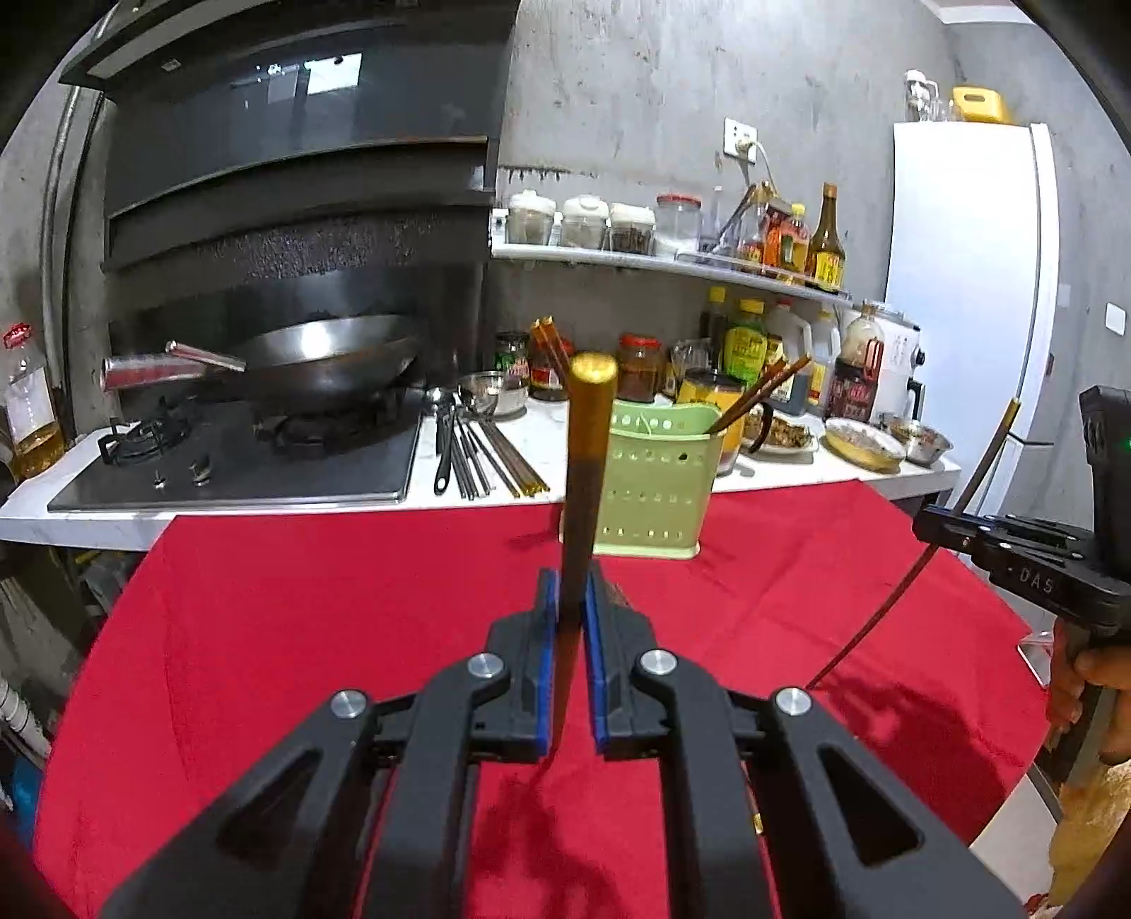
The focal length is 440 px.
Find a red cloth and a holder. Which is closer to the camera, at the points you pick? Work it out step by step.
Red cloth: at (319, 637), depth ~ 28.4 cm
Holder: at (658, 481), depth ~ 37.9 cm
Comparison: 28.4 < 37.9
Closer to the camera: red cloth
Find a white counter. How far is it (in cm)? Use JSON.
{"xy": [552, 439], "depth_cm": 67.4}
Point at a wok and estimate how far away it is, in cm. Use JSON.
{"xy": [319, 361], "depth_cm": 44.0}
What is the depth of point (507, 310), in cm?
79.7
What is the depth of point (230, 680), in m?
0.225
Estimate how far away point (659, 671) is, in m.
0.072
